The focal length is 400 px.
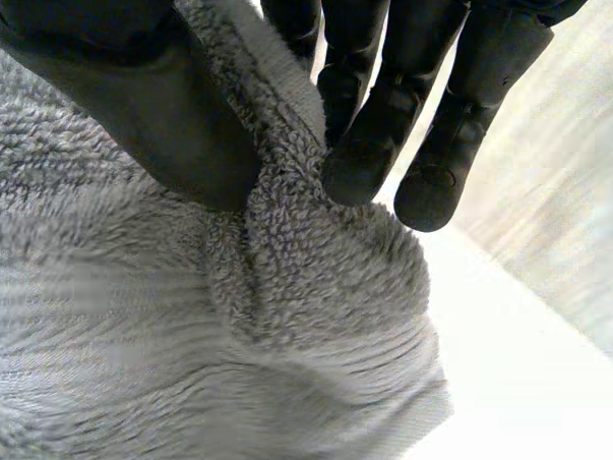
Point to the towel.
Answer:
(261,285)

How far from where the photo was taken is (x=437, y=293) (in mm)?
444

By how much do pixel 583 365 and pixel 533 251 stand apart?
154mm

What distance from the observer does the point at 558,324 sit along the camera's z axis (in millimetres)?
491

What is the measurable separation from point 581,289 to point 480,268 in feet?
0.386

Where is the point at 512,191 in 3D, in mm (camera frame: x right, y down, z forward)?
(285, -53, 557)

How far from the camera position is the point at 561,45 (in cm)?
52.1

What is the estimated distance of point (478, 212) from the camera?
0.591 meters

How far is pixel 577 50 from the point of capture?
50.7cm

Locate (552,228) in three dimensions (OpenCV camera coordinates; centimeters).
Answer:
(31.8, -0.2, 52.0)

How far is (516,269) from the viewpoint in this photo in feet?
1.801

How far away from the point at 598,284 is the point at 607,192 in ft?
0.360

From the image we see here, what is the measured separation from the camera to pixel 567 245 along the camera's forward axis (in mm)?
507

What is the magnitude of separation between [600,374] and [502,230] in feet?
0.675

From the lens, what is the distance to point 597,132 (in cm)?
49.0
